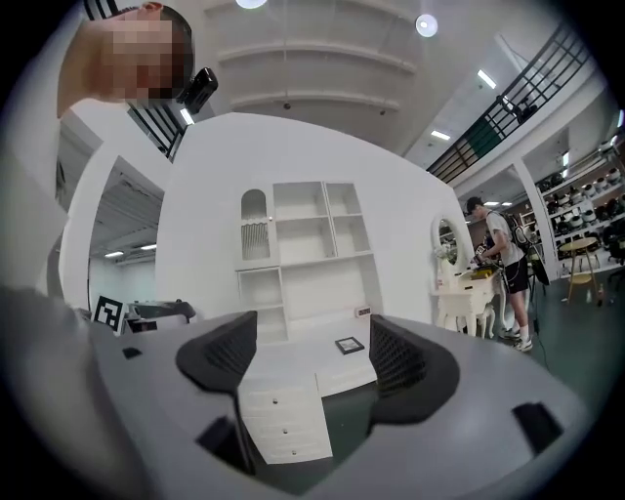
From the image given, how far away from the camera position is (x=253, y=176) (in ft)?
4.466

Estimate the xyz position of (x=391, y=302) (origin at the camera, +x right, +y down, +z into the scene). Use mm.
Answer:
(738, 534, 1235)

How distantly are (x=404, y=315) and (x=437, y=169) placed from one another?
4515 millimetres

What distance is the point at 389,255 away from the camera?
133.8 centimetres

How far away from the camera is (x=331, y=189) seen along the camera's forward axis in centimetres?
123.9

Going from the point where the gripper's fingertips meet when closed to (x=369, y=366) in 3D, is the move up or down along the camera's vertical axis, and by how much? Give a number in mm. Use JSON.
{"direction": "down", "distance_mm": 486}

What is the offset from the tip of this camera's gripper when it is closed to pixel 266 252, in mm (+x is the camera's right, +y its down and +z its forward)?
(-296, -7, 833)

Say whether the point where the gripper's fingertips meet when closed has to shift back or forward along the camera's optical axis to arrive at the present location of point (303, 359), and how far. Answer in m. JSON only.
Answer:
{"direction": "forward", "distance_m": 0.514}

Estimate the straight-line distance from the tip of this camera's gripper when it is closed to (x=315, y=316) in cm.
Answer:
114.0

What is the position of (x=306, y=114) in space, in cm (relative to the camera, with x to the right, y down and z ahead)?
(-17.7, -376.7, 342.5)

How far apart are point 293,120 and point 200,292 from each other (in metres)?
2.322

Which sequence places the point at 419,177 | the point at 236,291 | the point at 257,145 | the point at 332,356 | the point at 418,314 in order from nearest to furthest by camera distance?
the point at 332,356
the point at 236,291
the point at 418,314
the point at 257,145
the point at 419,177

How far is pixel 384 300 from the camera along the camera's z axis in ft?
3.304

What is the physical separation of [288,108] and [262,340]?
515.2cm

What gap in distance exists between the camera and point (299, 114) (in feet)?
11.126

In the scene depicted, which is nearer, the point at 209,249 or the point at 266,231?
the point at 266,231

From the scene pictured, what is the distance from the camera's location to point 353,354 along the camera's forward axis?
60.3 centimetres

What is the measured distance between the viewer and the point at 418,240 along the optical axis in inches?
56.15

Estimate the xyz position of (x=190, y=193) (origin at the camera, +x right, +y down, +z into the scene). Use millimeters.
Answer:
(-1269, -539, 1239)

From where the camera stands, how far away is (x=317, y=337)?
878mm

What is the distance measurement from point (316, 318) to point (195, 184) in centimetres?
179.8

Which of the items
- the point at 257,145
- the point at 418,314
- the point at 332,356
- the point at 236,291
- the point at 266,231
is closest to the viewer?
the point at 332,356

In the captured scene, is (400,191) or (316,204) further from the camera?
(400,191)

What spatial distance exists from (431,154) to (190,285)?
6.667 m

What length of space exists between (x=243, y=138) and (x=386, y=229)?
1.972 meters

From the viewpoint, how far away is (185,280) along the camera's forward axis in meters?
1.066

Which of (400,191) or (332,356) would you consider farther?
(400,191)
